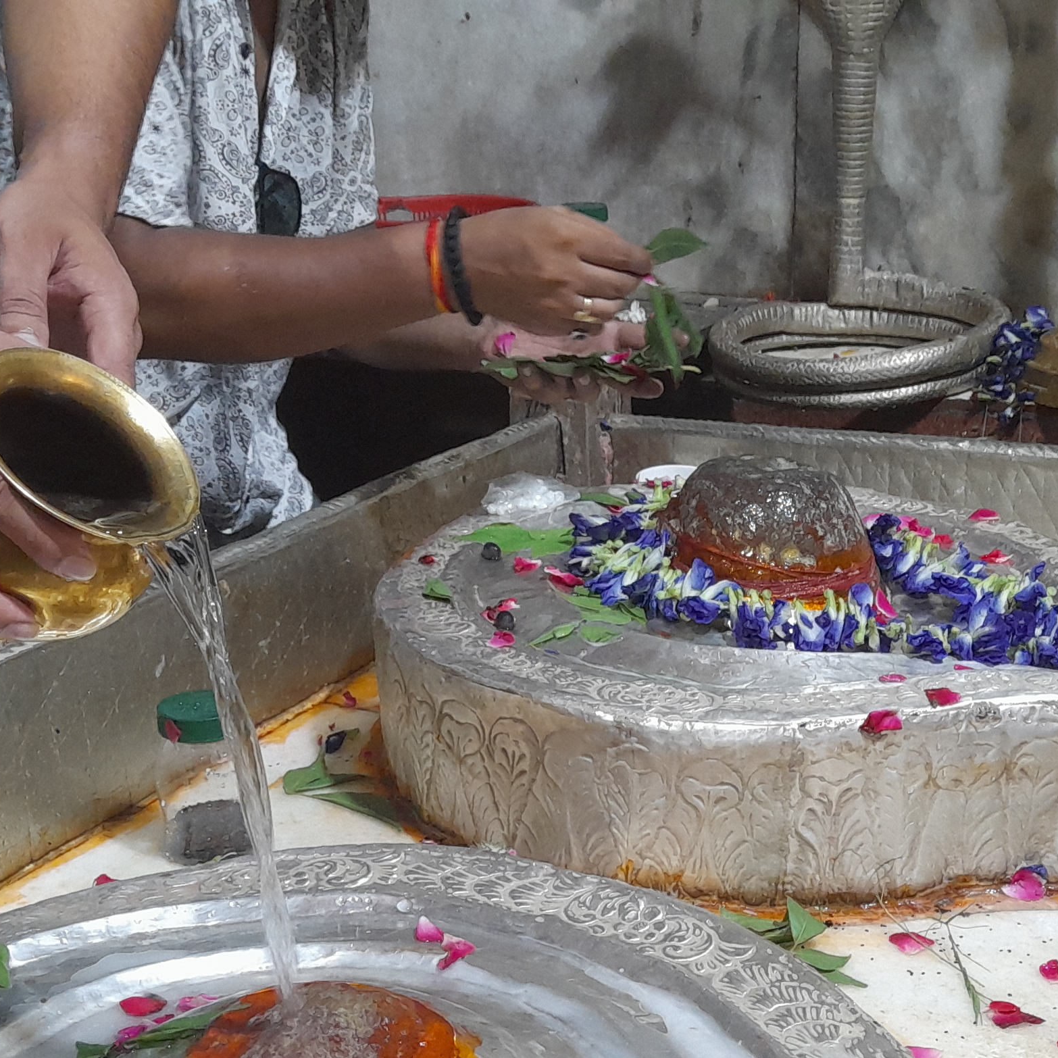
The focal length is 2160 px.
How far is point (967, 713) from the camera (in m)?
1.064
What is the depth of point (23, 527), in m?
0.747
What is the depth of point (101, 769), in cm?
114.2
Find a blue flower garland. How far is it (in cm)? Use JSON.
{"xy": [867, 617], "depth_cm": 116.1}
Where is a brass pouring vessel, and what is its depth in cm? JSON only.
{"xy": [73, 482], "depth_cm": 79.3}
